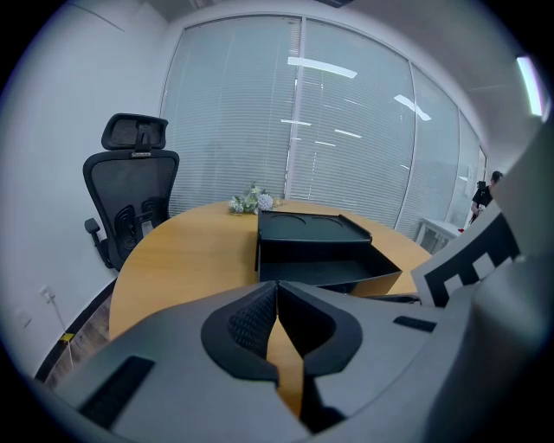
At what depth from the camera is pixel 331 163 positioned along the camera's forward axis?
80.4 cm

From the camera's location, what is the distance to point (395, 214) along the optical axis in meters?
0.931

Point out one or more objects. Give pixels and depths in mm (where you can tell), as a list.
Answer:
- box [302, 230]: 243 mm
- open drawer [347, 269]: 228 mm
- black office chair [130, 198]

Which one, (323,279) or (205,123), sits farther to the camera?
(205,123)

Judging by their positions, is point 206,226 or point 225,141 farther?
point 225,141

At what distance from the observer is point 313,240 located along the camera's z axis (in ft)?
0.702

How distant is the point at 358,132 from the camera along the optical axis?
715 millimetres

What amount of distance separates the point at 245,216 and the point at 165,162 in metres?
0.542

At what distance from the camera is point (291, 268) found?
8.75 inches

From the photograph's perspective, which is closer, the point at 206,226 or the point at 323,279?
the point at 323,279

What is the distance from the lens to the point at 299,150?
78.3 centimetres

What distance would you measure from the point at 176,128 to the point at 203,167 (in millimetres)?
389

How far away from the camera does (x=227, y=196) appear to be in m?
0.901

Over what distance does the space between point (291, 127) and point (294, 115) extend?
0.277ft

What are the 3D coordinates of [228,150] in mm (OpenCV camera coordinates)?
(-312, -465, 783)

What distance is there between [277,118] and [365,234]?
0.846 meters

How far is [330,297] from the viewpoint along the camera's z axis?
0.238 ft

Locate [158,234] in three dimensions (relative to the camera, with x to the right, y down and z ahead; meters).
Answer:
(-0.307, 0.038, 0.275)
